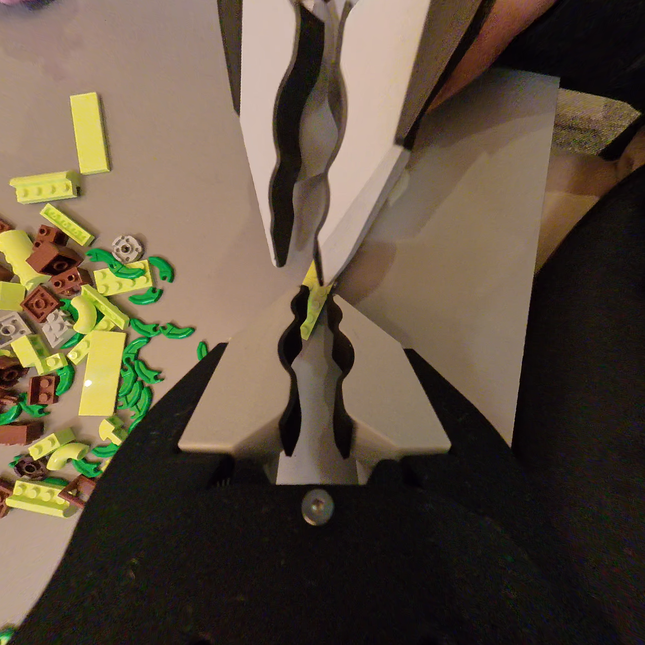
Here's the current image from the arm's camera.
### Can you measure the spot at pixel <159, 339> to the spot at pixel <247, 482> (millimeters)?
Estimated: 134 millimeters.

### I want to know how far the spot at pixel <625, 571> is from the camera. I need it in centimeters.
It's roughly 11.8 centimeters from the lens.

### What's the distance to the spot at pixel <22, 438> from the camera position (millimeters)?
About 149 millimeters from the camera.

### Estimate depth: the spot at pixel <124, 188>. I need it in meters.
It's roughly 0.164 meters from the lens.

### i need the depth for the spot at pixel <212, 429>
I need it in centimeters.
6.8 centimeters.

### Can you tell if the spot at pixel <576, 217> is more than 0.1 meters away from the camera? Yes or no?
Yes

